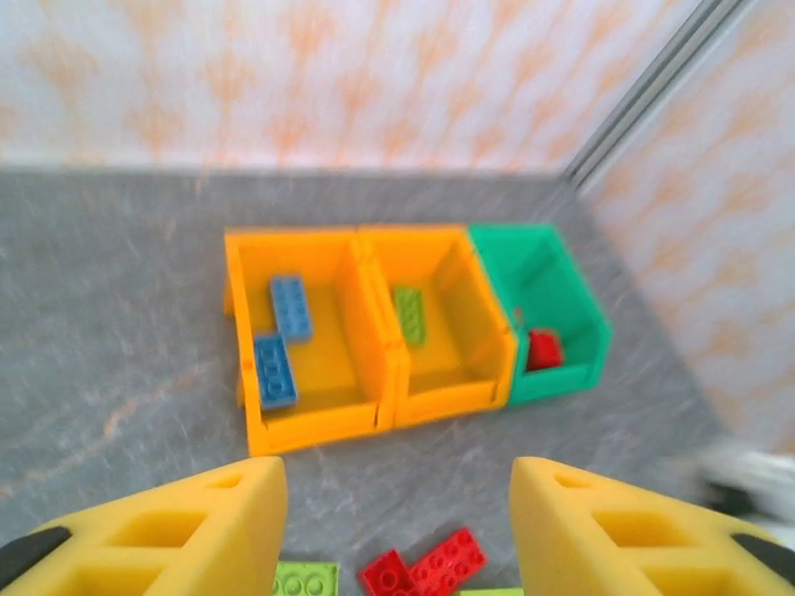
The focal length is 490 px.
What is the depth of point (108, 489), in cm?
35.3
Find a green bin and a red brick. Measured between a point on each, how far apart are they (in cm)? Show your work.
Green bin: pixel (562, 379), depth: about 49.6 cm
Red brick: pixel (543, 349), depth: about 52.1 cm
Difference in the image plane: about 3.0 cm
Depth difference = 52.1 - 49.6 = 2.5 cm
Distance = sqrt(difference in the image plane^2 + depth difference^2) = sqrt(3.0^2 + 2.5^2) = 3.9 cm
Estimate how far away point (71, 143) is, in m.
0.49
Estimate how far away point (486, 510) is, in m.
0.44
